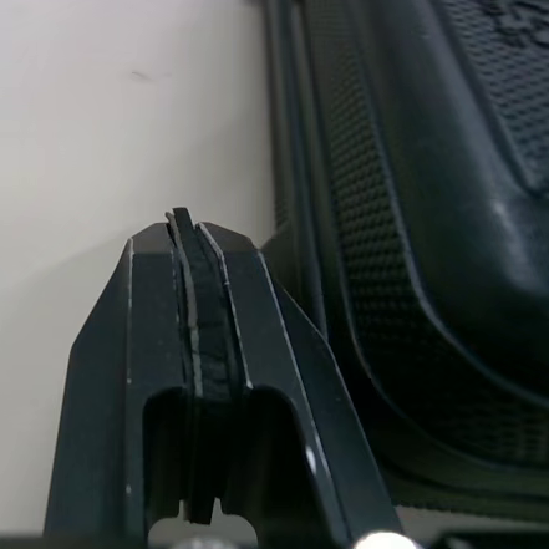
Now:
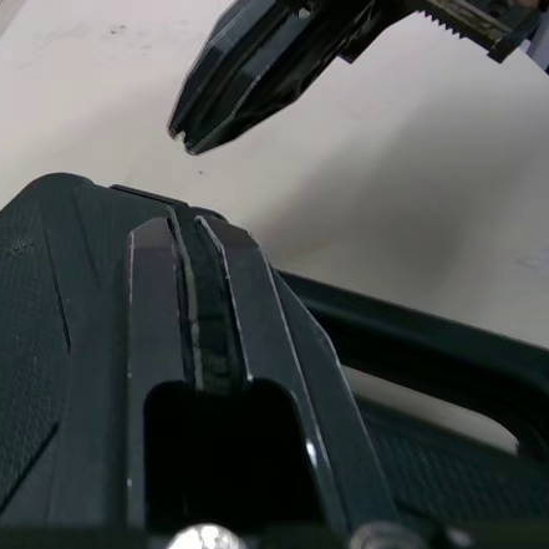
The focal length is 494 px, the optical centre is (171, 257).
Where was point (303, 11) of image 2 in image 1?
out of view
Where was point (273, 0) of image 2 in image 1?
out of view
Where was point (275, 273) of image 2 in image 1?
on the gripper
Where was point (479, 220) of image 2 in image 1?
out of view
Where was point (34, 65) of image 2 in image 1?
out of view
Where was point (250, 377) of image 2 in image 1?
on the gripper
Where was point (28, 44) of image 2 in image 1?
out of view
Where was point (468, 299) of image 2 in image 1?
out of view
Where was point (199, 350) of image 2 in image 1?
on the gripper
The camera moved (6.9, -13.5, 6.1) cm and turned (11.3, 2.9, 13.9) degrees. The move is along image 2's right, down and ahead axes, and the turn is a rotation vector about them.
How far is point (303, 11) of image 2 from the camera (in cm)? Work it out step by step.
Same point in image 1: out of view, so can't triangulate
Depth ≈ 14.3 cm
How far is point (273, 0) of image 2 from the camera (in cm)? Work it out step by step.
Same point in image 1: out of view, so can't triangulate
Depth ≈ 13.6 cm
